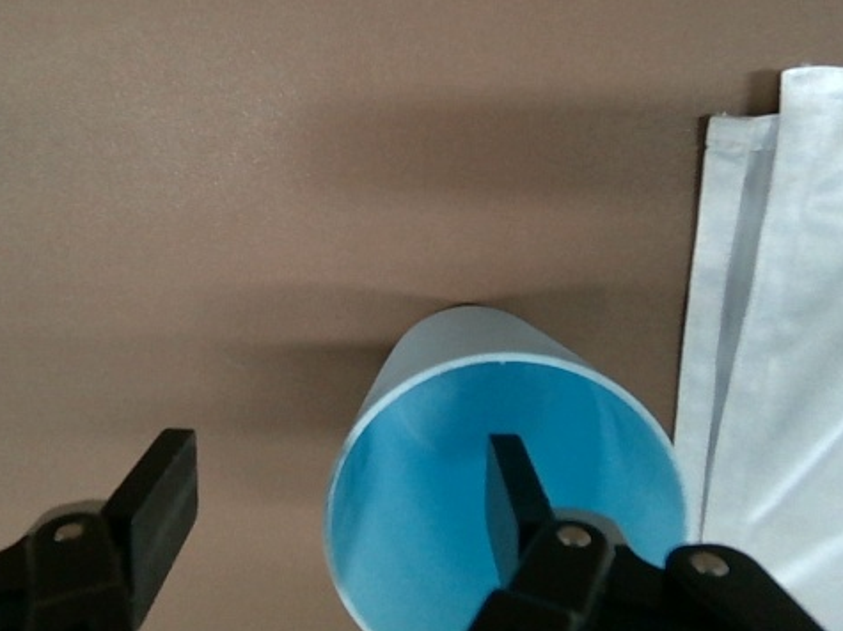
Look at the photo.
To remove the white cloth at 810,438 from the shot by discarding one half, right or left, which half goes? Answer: right
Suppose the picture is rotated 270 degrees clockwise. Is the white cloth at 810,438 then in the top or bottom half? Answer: top
